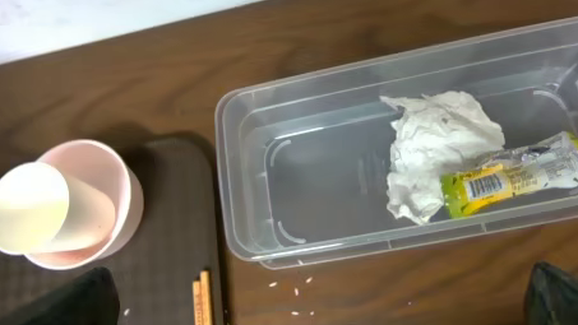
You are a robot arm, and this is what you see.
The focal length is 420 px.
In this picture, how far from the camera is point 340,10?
Approximately 44.6 centimetres

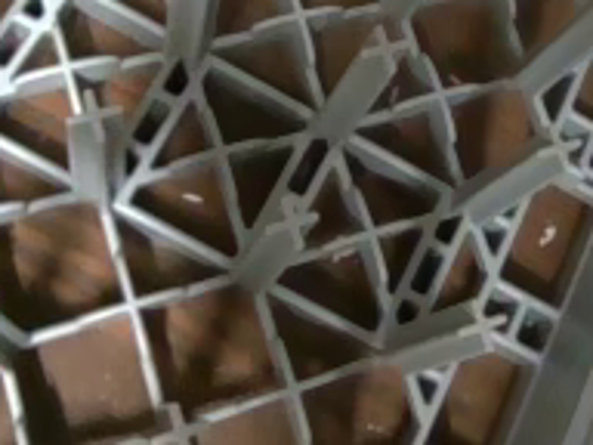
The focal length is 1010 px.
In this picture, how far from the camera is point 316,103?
Approximately 33.2 centimetres

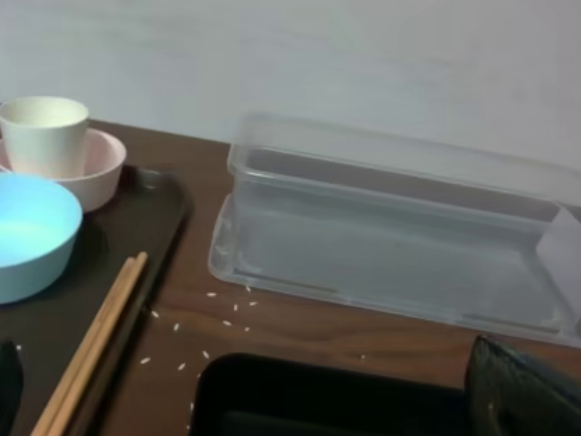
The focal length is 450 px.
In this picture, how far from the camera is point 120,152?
Approximately 42.6 centimetres

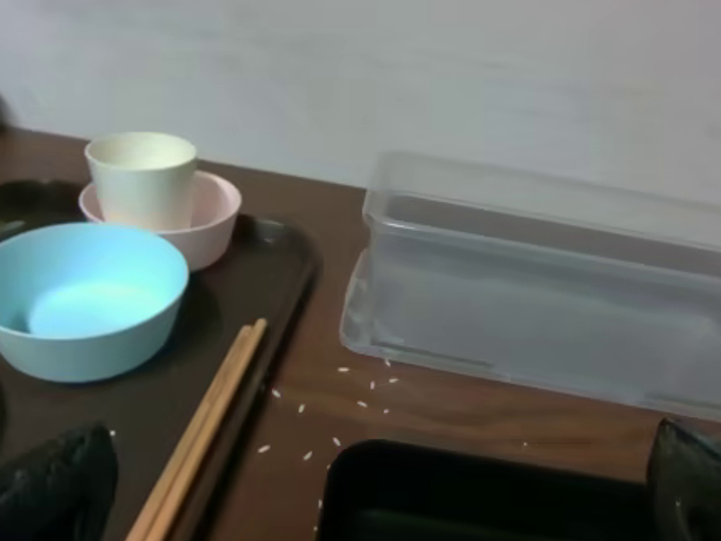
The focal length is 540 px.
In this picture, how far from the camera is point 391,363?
Approximately 36.7 centimetres

